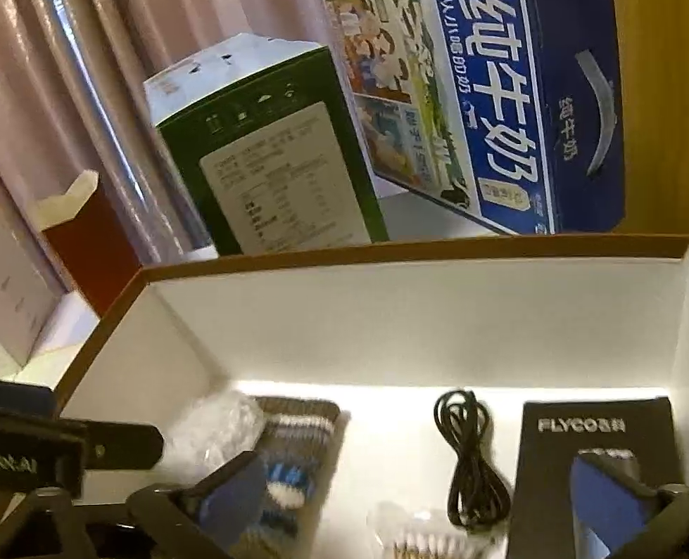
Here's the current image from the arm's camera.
Judging from the image, how far is the surface at (284, 455) from the surface at (683, 115)?
[A] 53.6 cm
[B] 32.3 cm
A
How much more depth does the surface at (405, 169) have than the surface at (284, 455)?
[A] 10.2 cm
[B] 106.5 cm
[C] 48.7 cm
[D] 22.3 cm
D
How far back from the lens is the surface at (378, 224)?
[A] 70.1 cm
[B] 41.0 cm
[C] 119.7 cm
B
Can you measure the surface at (388, 324) to the surface at (238, 30)?
[A] 28.8 cm
[B] 56.1 cm
[C] 109.0 cm
C
i need the depth for the surface at (443, 13)
[A] 34.3 cm
[B] 56.9 cm
A
How far away from the viewer does the surface at (388, 324) sit?
[A] 45.5 cm
[B] 68.0 cm
[C] 30.4 cm
[D] 20.4 cm
C
From this vantage point, how far off is the surface at (683, 115)?
[A] 28.0 cm
[B] 48.1 cm
B
What distance separates the surface at (238, 30) from the camera?
[A] 53.9 cm
[B] 25.3 cm
[C] 114.9 cm
[D] 245.0 cm
C
